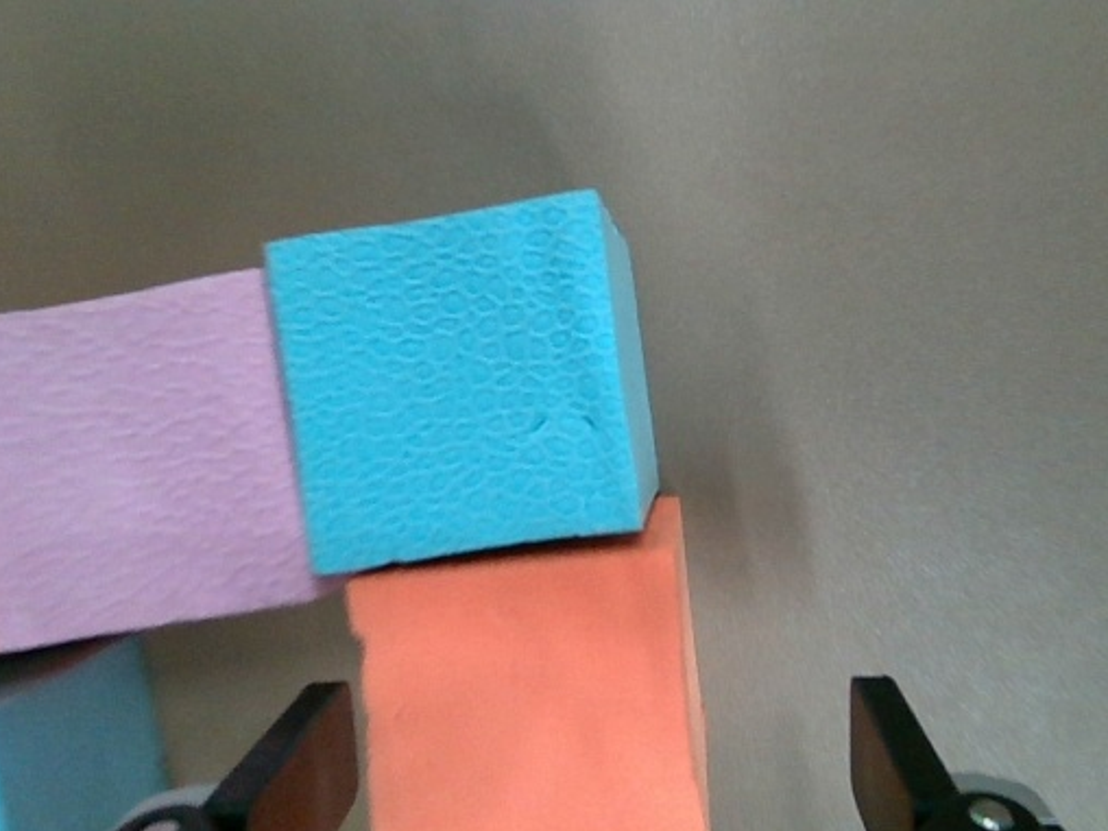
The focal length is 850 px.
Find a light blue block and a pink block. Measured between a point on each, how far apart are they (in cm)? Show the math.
Light blue block: at (463, 360), depth ≈ 14.3 cm
Pink block: at (134, 502), depth ≈ 14.5 cm
Gap across the image ≈ 6.3 cm
Depth gap = 14.5 − 14.3 = 0.2 cm
Distance = √(gap across the image² + depth gap²) = √(6.3² + 0.2²) = 6.3 cm
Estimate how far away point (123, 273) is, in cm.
20.7
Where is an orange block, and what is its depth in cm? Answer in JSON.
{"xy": [535, 709], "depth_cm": 14.5}
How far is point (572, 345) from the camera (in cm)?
14.2
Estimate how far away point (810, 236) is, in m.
0.20
